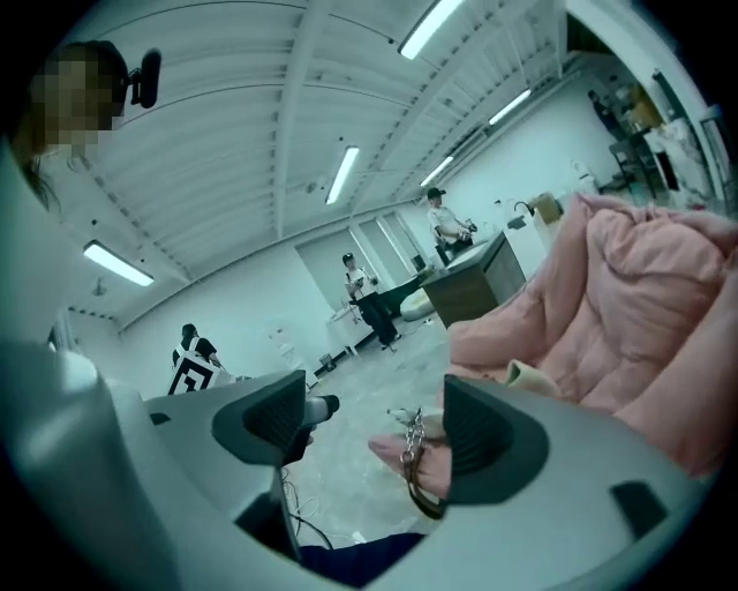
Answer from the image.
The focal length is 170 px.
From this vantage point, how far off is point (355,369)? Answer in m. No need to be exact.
2.44

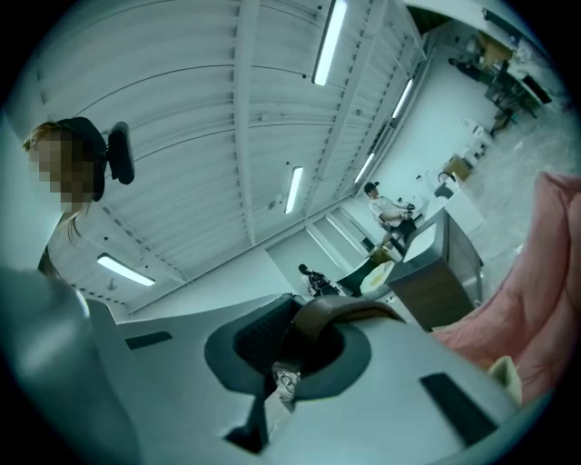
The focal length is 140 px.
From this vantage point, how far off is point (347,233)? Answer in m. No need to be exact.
4.41

